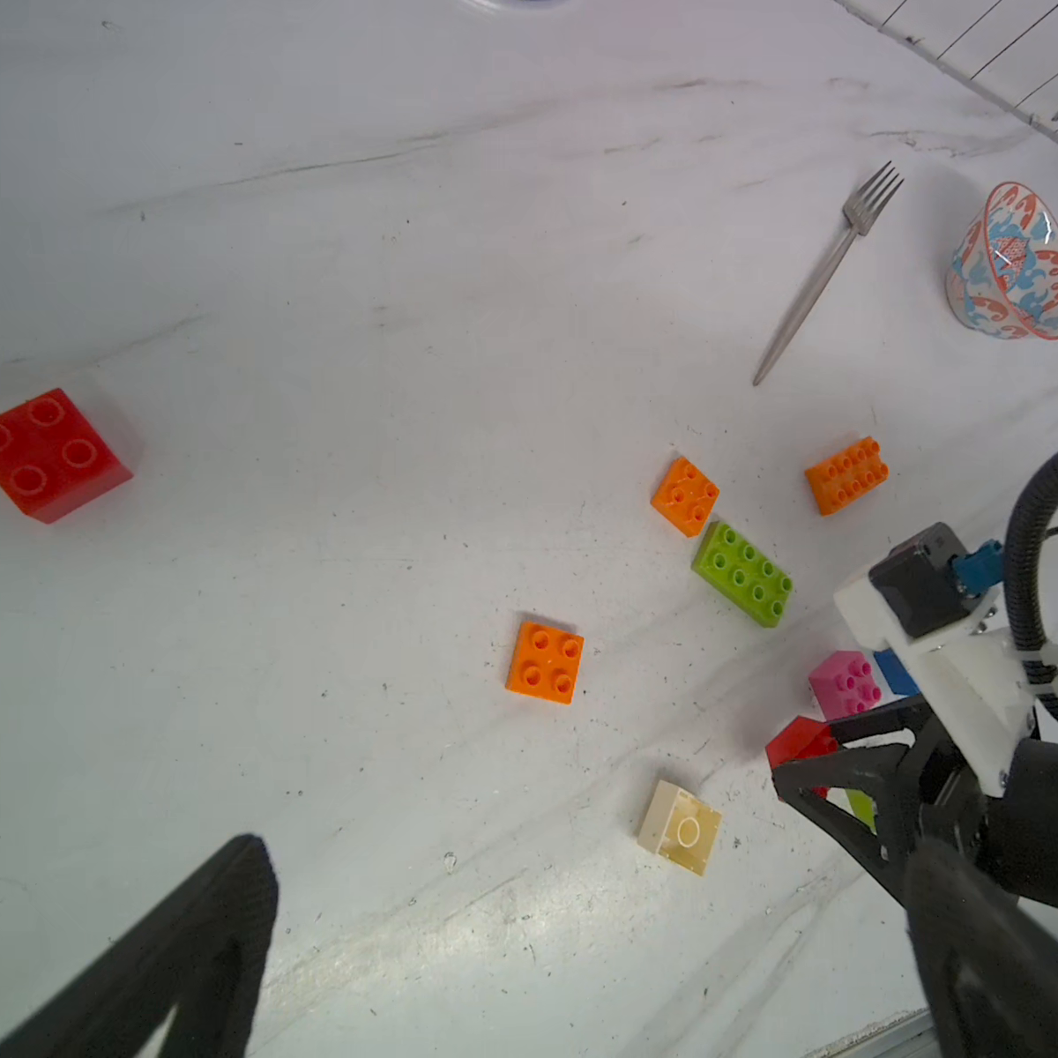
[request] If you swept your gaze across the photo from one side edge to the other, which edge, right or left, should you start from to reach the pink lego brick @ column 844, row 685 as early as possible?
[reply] right
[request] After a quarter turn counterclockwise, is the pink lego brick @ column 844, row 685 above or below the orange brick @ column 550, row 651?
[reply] above
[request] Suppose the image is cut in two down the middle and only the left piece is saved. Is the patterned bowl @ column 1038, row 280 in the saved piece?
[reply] no
